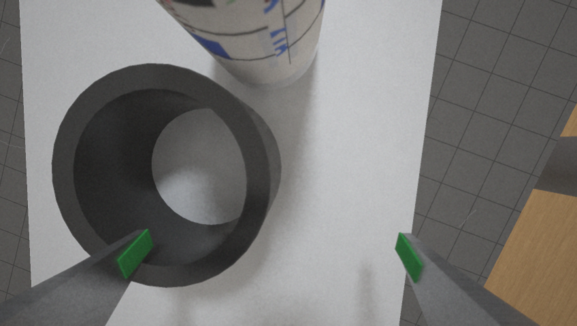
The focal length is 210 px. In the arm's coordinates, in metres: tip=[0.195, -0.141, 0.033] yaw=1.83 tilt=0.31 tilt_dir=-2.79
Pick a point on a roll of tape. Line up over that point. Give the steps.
Roll of tape: pixel (124, 183)
Going straight down, the gripper lands at: (281, 209)
Offset right in the picture ≈ -0.085 m
Offset up in the picture ≈ 0.020 m
Picture right, in the arm's axes = (cos(yaw), sin(yaw)) = (cos(1.83), sin(1.83)) = (-0.256, 0.967)
Picture up, in the arm's axes = (-sin(yaw), cos(yaw)) = (-0.967, -0.256)
Move = offset right · picture right + offset up · picture up = -0.085 · (-0.256, 0.967) + 0.020 · (-0.967, -0.256) = (0.002, -0.087) m
Target = tip + move = (0.195, -0.141) + (0.002, -0.087) = (0.197, -0.228) m
Distance to move = √(0.002² + (-0.087)²) = 0.087 m
Lined up to begin with (within 0.02 m)? 0.087 ≥ 0.02, so no
